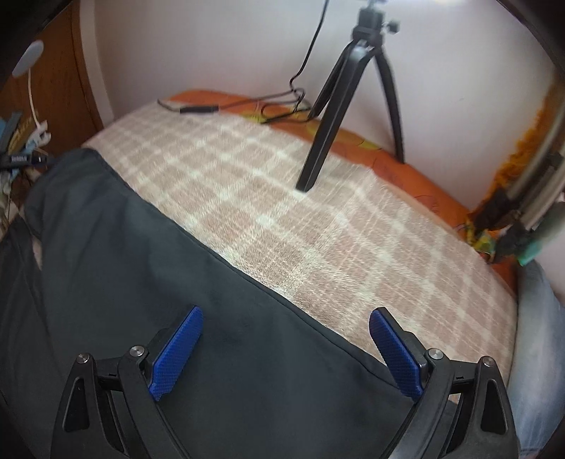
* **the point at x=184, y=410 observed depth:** 0.078 meters.
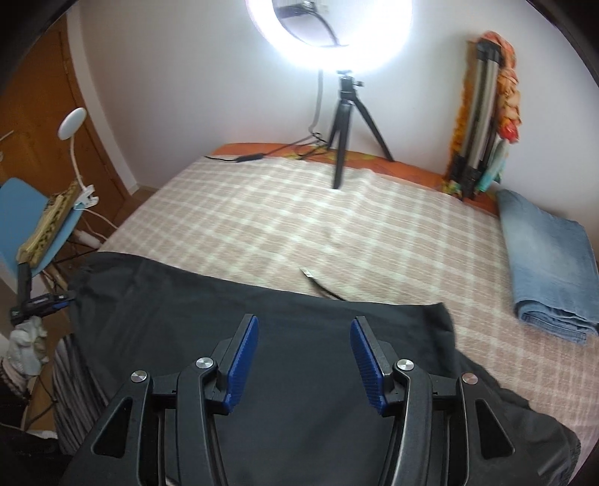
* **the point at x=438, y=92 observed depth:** 0.269 meters.
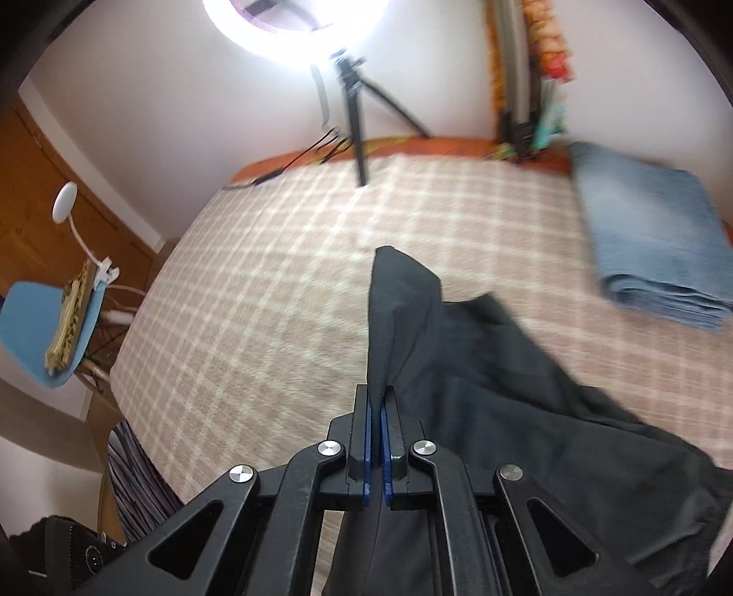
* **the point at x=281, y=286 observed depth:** 0.322 meters.
